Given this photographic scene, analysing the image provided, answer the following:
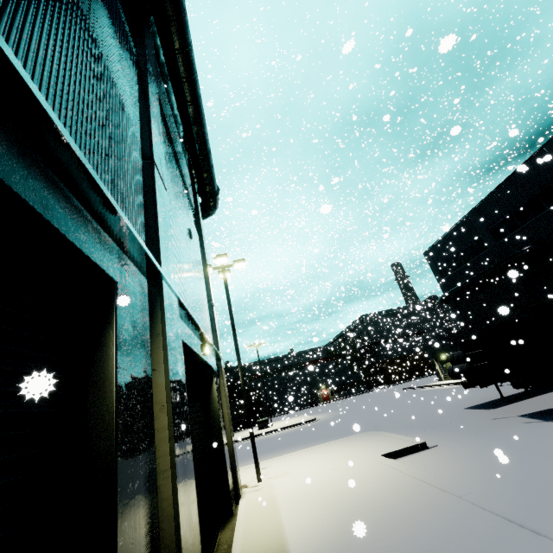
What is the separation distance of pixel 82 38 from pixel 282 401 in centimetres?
6007

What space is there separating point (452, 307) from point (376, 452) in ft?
86.5

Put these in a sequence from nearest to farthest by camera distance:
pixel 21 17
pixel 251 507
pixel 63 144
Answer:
1. pixel 63 144
2. pixel 21 17
3. pixel 251 507

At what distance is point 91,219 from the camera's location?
276 cm

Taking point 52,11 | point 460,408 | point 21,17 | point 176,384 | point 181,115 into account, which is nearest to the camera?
point 21,17

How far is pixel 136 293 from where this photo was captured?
3.63m

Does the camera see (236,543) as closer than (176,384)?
No

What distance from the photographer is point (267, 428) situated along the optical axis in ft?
106

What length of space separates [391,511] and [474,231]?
28.8 meters

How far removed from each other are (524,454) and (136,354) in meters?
11.0

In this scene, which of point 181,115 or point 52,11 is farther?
point 181,115

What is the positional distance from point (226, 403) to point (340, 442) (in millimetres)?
7454

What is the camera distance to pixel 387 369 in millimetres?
60438

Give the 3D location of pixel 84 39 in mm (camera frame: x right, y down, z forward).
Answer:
(-2394, -2954, 3443)

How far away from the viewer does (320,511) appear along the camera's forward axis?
705 cm

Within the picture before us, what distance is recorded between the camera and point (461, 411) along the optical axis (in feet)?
52.2

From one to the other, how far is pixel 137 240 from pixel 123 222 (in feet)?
1.20

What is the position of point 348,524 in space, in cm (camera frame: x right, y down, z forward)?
(158, 541, 604)

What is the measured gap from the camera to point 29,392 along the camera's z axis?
6.68 feet

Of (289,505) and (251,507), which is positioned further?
(251,507)

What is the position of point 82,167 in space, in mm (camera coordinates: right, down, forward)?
(-1588, -895, 2264)

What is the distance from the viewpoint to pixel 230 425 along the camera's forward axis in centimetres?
1051

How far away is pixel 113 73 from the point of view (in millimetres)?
4422
